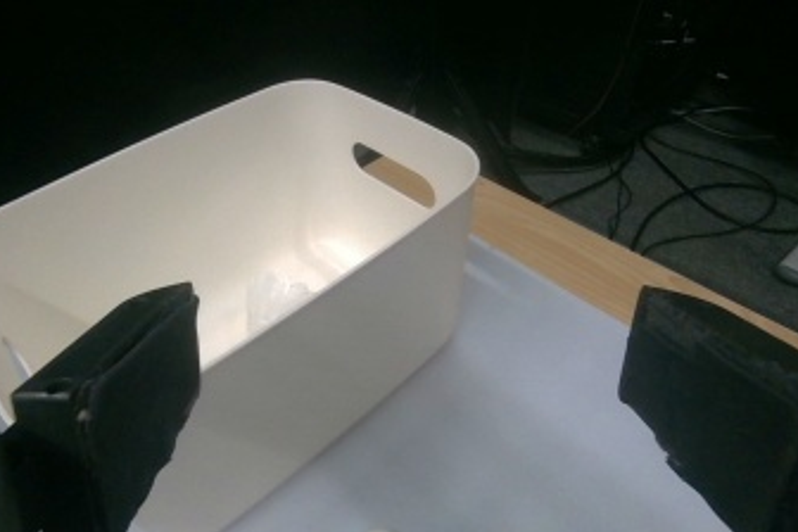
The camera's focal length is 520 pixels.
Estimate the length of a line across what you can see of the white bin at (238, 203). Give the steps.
Actual size: about 22.4 cm
Opposite edges: (166, 132), (316, 453)
Size in pixels = sqrt((316 - 166)^2 + (453 - 132)^2) = 354 px
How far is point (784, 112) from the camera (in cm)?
142.8
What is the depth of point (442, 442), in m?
0.327
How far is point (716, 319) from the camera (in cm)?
7.6
